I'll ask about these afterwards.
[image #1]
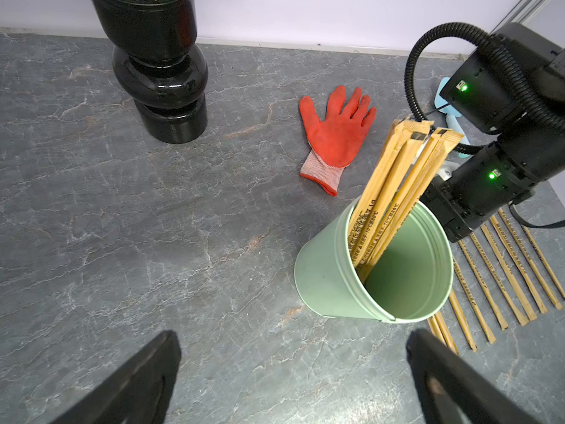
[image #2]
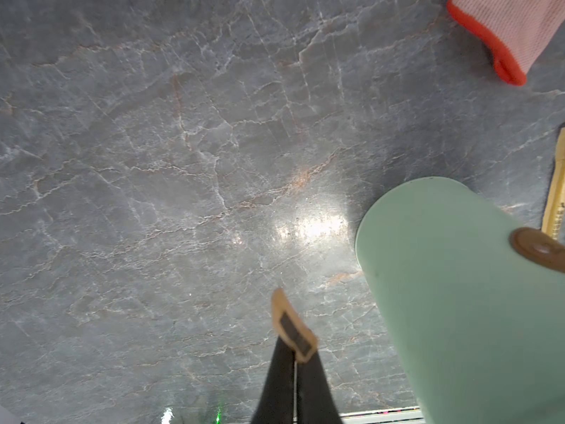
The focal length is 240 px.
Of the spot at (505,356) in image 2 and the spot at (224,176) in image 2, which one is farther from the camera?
The spot at (224,176) in image 2.
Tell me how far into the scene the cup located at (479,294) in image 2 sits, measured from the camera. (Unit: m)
0.098 metres.
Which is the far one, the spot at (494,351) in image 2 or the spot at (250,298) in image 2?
The spot at (250,298) in image 2.
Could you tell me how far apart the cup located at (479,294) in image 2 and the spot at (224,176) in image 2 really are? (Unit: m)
0.159 metres.
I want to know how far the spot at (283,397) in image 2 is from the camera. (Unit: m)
0.063 metres.
